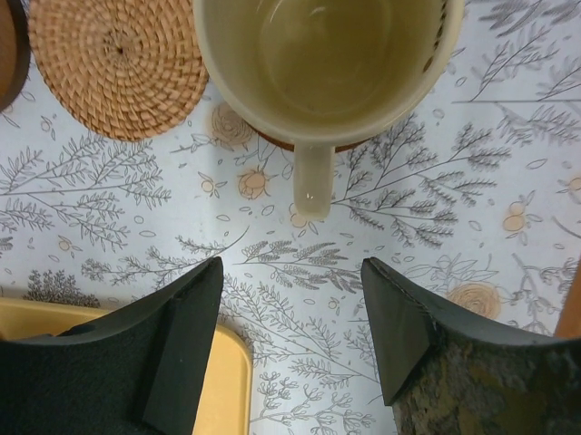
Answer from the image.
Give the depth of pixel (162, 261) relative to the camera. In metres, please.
Its depth is about 0.251 metres.

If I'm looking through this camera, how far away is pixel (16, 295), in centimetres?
26.8 centimetres from the camera.

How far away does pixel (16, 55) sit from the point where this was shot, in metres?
Pixel (16, 55) sits about 0.205 metres away.

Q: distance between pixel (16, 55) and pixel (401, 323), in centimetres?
The distance is about 25.2 centimetres.

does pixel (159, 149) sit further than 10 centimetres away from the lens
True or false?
True.

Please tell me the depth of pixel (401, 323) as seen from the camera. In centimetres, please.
Roughly 9.7 centimetres.

